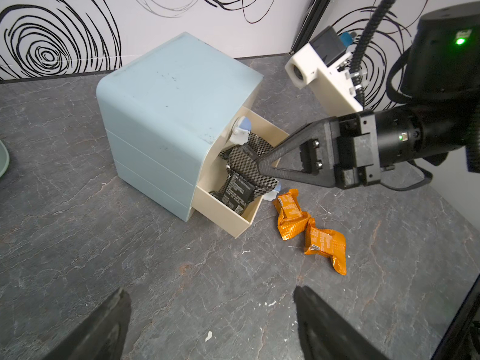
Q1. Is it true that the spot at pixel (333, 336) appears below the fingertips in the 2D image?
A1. Yes.

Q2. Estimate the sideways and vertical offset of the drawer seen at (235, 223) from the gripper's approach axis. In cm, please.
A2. You'd move 2.8 centimeters right and 6.3 centimeters down.

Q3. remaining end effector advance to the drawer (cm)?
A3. Roughly 13.1 centimeters.

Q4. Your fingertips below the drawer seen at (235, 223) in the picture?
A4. Yes.

